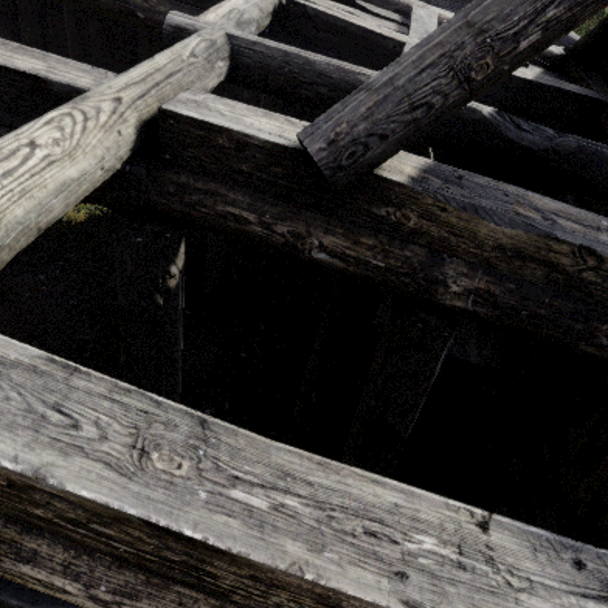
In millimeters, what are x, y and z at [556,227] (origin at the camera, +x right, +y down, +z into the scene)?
(1629, -481, 3297)

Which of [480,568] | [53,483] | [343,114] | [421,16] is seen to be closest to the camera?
[53,483]

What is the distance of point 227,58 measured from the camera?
451 centimetres

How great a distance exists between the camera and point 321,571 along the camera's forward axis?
1.37 meters

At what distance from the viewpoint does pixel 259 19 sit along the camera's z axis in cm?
582

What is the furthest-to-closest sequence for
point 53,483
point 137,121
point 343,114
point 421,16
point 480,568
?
1. point 421,16
2. point 137,121
3. point 343,114
4. point 480,568
5. point 53,483

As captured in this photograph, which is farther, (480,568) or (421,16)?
(421,16)

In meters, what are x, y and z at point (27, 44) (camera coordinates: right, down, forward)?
(-5.32, -4.93, 9.90)

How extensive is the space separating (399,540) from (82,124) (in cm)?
258

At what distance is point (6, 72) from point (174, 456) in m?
2.99

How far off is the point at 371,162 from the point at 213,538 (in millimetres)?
2369

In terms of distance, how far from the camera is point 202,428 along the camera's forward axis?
5.19 feet

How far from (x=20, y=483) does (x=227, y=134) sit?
249 cm

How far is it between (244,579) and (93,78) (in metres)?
3.25

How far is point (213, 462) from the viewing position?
1.51m

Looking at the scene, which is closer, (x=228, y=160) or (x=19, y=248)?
(x=19, y=248)

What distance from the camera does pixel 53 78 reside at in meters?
3.24

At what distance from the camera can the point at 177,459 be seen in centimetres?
148

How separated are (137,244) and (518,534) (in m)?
3.19

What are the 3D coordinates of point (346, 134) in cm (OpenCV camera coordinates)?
(24, -96, 294)

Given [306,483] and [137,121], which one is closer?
[306,483]

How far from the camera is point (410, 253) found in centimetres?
345

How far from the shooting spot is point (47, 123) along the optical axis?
8.44 feet
